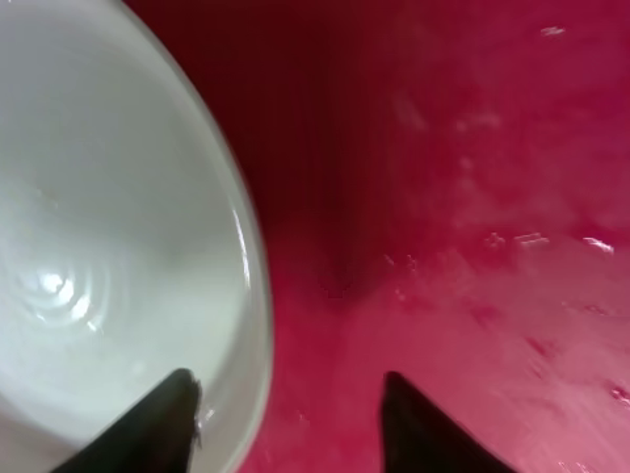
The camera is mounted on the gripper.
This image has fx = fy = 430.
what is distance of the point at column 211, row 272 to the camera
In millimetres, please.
125 mm
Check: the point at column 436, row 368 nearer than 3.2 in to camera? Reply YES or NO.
NO
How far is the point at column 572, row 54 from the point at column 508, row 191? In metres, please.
0.030 m
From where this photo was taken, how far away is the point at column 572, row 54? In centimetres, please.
9.2 cm
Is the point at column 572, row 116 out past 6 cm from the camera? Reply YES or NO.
YES
